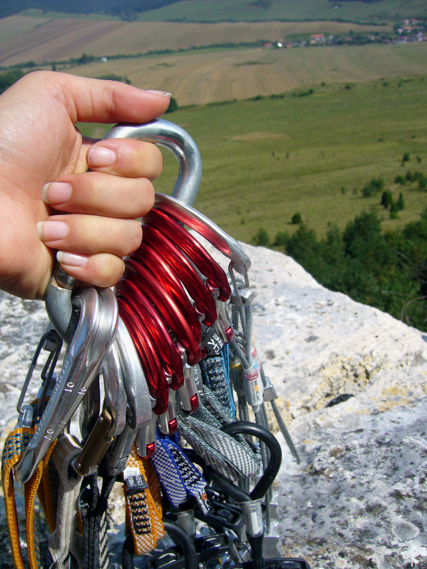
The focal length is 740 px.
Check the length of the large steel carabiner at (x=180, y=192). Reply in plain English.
It measures roughly 11.8 centimetres.

